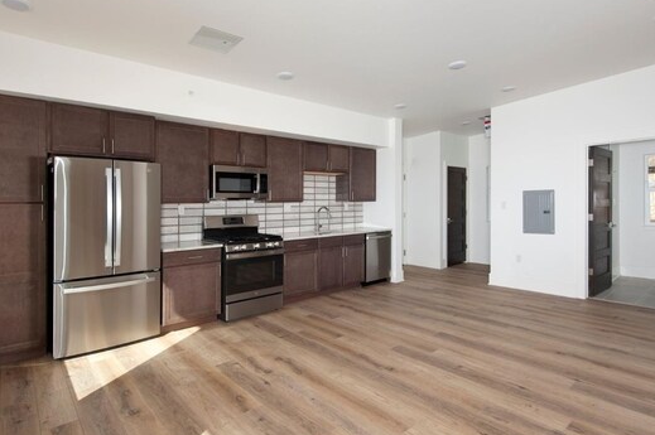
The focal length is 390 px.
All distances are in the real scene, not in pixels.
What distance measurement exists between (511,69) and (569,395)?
332cm

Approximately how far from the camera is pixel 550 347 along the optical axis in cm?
345

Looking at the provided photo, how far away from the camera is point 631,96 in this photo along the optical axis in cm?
464

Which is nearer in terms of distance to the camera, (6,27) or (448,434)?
(448,434)

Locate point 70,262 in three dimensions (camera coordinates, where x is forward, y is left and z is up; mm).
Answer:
(3234, 2181, -387)

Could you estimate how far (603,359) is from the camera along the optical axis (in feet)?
10.4

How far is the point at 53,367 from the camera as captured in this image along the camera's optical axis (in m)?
3.06

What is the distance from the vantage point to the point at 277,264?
475 cm

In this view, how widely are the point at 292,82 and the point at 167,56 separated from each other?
1.38 m

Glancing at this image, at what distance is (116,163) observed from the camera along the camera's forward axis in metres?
3.47

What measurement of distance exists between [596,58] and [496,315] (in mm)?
2915

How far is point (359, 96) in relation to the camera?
512cm

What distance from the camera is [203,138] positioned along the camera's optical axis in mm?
4455

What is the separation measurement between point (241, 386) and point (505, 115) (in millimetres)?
5302

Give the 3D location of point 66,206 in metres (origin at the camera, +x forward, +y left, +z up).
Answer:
(3.21, 2.18, 0.09)

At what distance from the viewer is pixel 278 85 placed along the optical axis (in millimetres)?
4590

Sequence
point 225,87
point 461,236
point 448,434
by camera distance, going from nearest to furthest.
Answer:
1. point 448,434
2. point 225,87
3. point 461,236

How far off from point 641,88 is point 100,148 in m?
5.85

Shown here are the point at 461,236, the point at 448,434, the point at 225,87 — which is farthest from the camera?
the point at 461,236

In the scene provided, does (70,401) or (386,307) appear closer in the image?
(70,401)

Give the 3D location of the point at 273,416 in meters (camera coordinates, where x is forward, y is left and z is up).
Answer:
(2.34, 0.34, -1.23)

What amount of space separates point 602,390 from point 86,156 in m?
4.54
